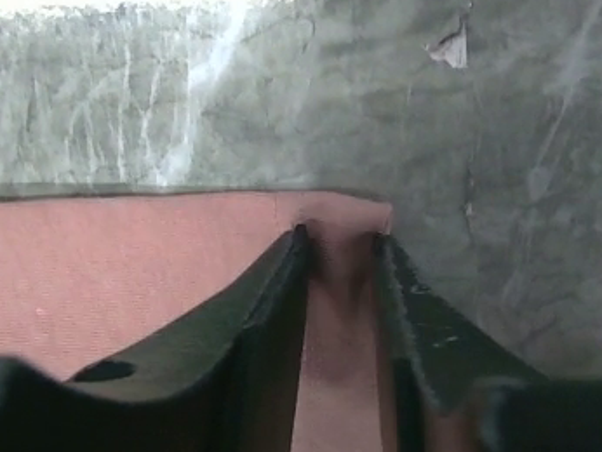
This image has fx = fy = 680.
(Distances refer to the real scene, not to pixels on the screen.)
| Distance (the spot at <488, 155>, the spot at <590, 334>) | 0.051 m |
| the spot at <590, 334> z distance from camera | 0.157 m |
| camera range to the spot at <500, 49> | 0.138 m |
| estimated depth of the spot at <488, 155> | 0.145 m |
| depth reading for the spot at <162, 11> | 0.141 m |
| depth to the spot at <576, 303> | 0.155 m |
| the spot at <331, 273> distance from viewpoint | 0.156 m |
